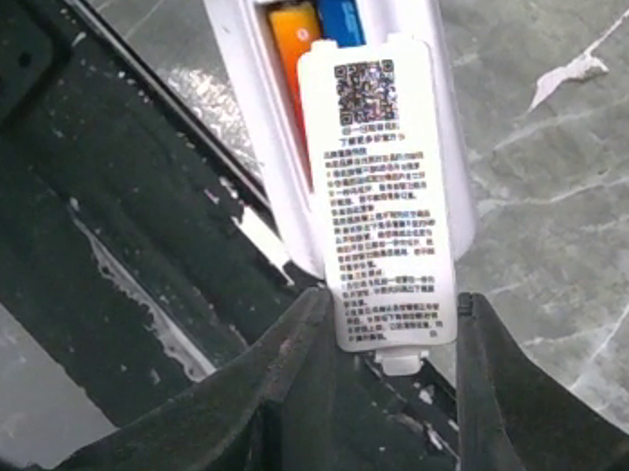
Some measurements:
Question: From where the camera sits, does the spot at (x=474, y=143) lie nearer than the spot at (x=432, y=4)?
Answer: No

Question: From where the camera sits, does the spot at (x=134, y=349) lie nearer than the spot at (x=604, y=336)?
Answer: No

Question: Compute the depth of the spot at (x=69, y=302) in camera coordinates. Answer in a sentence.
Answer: From the look of it, the spot at (x=69, y=302) is 36.7 cm from the camera.

